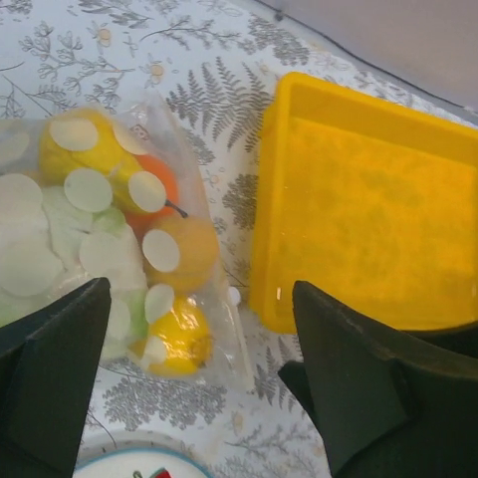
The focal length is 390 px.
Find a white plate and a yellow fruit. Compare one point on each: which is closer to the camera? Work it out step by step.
White plate: at (133, 462), depth ≈ 34.4 cm
Yellow fruit: at (182, 329), depth ≈ 27.9 cm
Comparison: 27.9 < 34.4
Answer: yellow fruit
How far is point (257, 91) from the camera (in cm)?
41.9
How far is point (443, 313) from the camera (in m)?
0.493
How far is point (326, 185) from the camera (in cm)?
44.1
